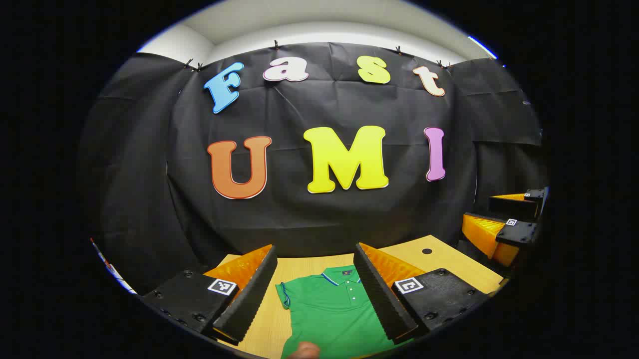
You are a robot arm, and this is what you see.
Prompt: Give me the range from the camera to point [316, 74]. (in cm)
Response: 62.6 cm

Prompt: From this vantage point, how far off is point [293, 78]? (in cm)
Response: 61.7 cm

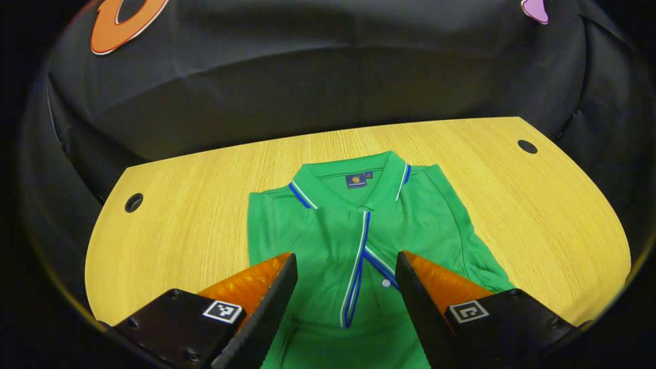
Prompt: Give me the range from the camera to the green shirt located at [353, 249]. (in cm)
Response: 21.9 cm

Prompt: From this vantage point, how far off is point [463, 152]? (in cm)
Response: 30.8 cm

